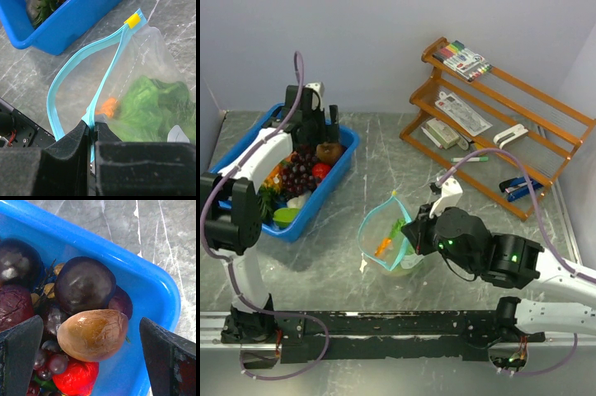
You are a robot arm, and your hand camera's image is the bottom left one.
[request] Tell which is farther away: the surface at 13,259 or the surface at 81,342.
[reply] the surface at 13,259
[request] How far into the scene is the brown round fruit seen at 93,334, counting from the camera?
[reply] about 16.1 centimeters
[request] What's the range from the camera to the surface at 170,309?
[reply] about 17.5 centimeters
[request] Would the surface at 172,237 be farther from the viewpoint than the surface at 88,232? (Y/N)
[reply] Y
[request] Range to the surface at 52,297?
[reply] about 21.8 centimeters
[request] what's the real distance the brown round fruit seen at 93,334 to the surface at 88,232
[reply] about 9.2 centimeters
